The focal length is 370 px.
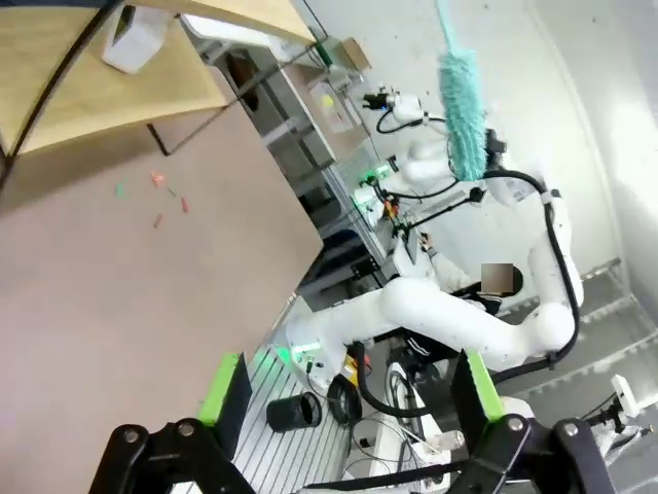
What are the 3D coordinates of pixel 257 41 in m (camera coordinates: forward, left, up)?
(1.274, 0.280, 0.819)

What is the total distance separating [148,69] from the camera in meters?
0.417

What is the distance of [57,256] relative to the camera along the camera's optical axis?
38.1 cm

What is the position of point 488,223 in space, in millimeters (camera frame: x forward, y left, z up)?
(3523, -1604, 290)

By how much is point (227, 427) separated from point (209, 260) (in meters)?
0.561

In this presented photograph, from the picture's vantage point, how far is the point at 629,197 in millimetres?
2447

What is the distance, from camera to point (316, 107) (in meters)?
1.854

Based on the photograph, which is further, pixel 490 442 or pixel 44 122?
pixel 44 122

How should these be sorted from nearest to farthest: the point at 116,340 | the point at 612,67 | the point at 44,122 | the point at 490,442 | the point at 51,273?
the point at 490,442 < the point at 44,122 < the point at 51,273 < the point at 116,340 < the point at 612,67

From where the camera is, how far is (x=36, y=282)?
344 mm

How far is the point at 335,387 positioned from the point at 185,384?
644mm

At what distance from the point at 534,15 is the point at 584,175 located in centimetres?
154.8

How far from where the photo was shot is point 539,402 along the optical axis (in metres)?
2.531

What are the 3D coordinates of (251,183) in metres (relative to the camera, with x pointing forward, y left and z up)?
(0.856, 0.184, 0.162)

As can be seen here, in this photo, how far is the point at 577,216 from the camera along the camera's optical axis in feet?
10.273

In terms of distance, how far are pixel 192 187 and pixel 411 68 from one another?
290.1 cm

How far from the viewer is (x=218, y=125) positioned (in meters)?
0.823

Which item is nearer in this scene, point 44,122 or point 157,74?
point 44,122

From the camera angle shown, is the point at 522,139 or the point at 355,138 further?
the point at 522,139

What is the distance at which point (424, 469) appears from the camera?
53.5cm

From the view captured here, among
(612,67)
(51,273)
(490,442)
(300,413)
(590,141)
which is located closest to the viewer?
(490,442)

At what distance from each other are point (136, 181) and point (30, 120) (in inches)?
14.24

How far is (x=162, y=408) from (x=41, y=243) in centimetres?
26.6
